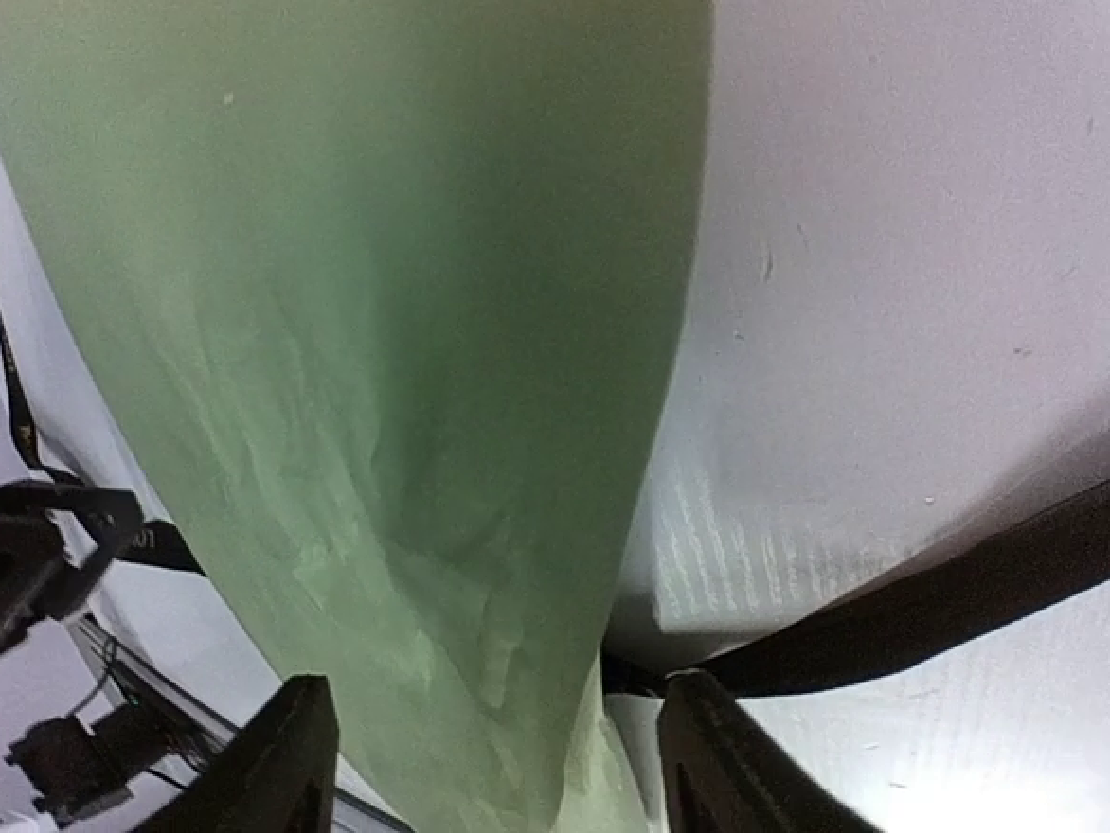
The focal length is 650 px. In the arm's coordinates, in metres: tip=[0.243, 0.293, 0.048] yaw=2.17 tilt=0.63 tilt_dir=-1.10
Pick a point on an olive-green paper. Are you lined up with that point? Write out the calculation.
Olive-green paper: at (355, 180)
Going straight down, the gripper lands at: (650, 545)
Gap right in the image ≈ -0.076 m
Gap up in the image ≈ 0.071 m
Image right, in the arm's axes = (cos(yaw), sin(yaw)) = (cos(2.17), sin(2.17)) = (-0.564, 0.826)
Image up, in the arm's axes = (-sin(yaw), cos(yaw)) = (-0.826, -0.564)
Move = gap right · image right + gap up · image up = -0.076 · (-0.564, 0.826) + 0.071 · (-0.826, -0.564) = (-0.016, -0.103) m
Target = tip + move = (0.243, 0.293) + (-0.016, -0.103) = (0.227, 0.190) m
Distance to move = √((-0.016)² + (-0.103)²) = 0.104 m
Lined up (within 0.02 m)? 0.104 ≥ 0.02, so no
